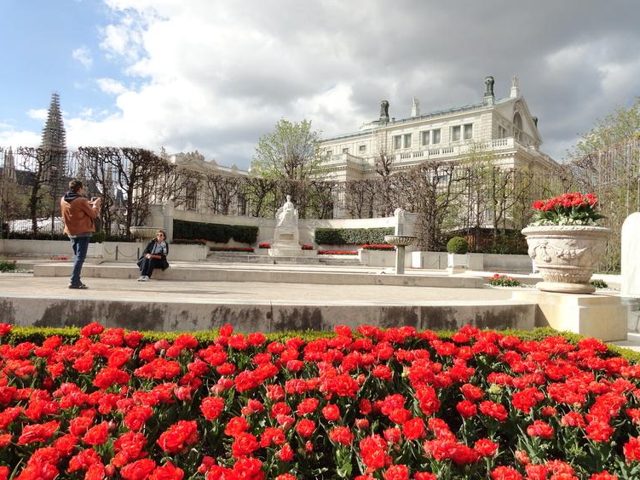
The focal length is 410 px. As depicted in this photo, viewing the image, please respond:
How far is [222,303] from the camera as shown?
433cm

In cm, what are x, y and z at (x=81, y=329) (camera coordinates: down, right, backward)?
(81, -215, -370)

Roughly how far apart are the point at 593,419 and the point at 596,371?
51.6 inches

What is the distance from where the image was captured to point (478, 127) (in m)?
54.8

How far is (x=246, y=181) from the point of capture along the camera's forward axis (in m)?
34.5

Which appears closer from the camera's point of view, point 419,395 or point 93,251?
point 419,395

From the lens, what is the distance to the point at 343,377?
2.49m

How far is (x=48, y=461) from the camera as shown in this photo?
1.66 m

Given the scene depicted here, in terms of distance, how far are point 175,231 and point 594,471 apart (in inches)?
1067

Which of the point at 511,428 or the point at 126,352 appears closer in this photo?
the point at 511,428

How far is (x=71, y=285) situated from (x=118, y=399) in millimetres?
5333

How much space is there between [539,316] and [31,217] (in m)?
27.8

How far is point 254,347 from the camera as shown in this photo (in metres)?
3.37

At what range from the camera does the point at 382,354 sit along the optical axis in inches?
121

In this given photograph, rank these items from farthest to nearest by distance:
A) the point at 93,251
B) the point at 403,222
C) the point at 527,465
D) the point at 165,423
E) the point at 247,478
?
the point at 403,222 > the point at 93,251 > the point at 165,423 > the point at 527,465 > the point at 247,478

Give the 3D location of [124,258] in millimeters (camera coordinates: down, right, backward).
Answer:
(953, -10154, -21399)

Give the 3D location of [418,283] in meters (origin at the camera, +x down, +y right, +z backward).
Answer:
(1.19, 2.68, -11.08)

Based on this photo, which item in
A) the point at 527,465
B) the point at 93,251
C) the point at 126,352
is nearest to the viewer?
the point at 527,465

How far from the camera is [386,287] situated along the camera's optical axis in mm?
10038

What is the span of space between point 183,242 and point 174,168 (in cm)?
668

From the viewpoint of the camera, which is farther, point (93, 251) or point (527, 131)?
point (527, 131)

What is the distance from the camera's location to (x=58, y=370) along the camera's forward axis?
2693 mm

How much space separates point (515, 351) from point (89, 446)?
3.08m
